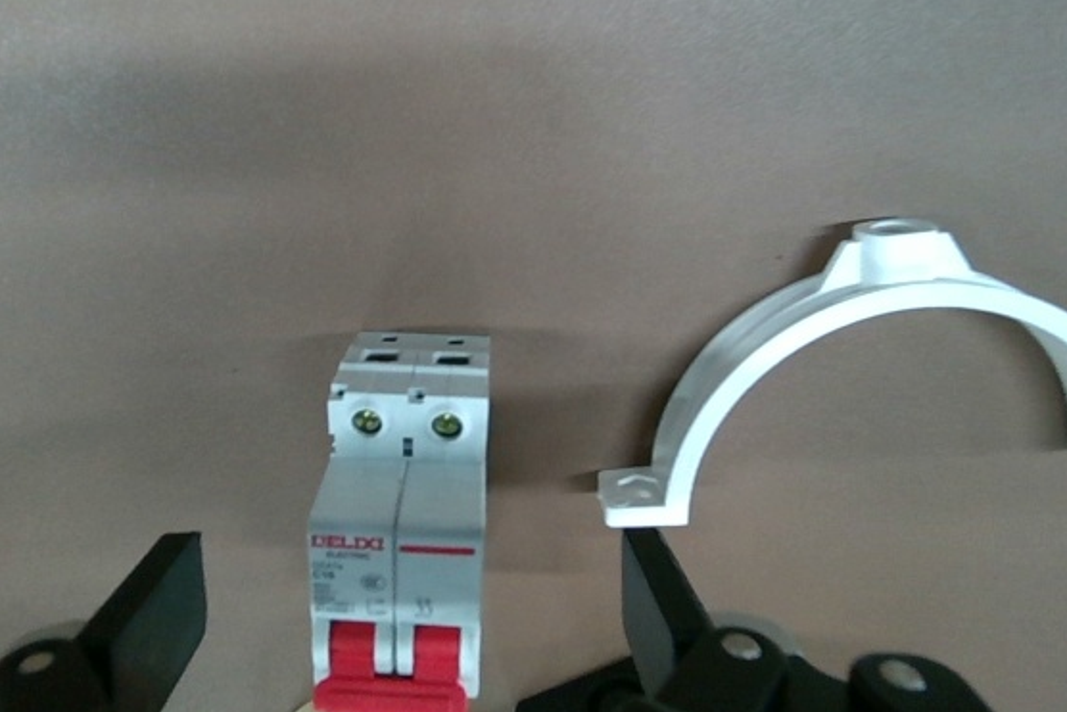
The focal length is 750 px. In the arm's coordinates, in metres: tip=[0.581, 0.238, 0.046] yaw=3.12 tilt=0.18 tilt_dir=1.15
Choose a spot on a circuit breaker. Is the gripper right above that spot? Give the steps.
Circuit breaker: at (402, 570)
Going straight down, the gripper lands at: (412, 545)
Offset right in the picture ≈ 0.000 m
Offset up in the picture ≈ 0.004 m
Picture right, in the arm's axes = (cos(yaw), sin(yaw)) = (cos(3.12), sin(3.12)) = (-1.000, 0.022)
Picture up, in the arm's axes = (-sin(yaw), cos(yaw)) = (-0.022, -1.000)
Move = offset right × picture right + offset up × picture up = 0.000 × (-1.000, 0.022) + 0.004 × (-0.022, -1.000) = (0.000, -0.004) m
Goal = tip + move = (0.581, 0.238) + (0.000, -0.004) = (0.581, 0.234) m
Distance to move = √(0.000² + (-0.004)²) = 0.004 m
Lined up (within 0.02 m)? 0.004 < 0.02, so yes
